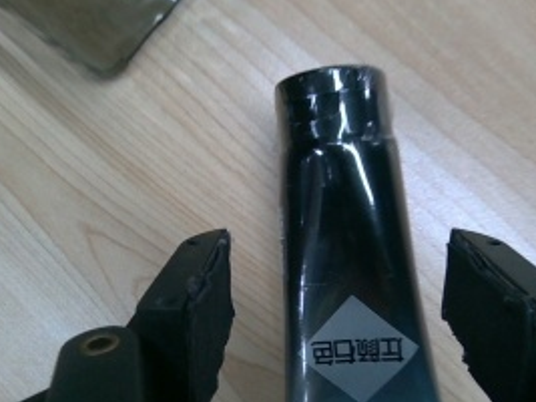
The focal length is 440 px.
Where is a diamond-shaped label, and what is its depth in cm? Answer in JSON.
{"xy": [358, 350], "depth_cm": 12.5}
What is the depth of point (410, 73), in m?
0.169
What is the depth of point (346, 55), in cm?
17.1
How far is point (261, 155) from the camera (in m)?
0.171
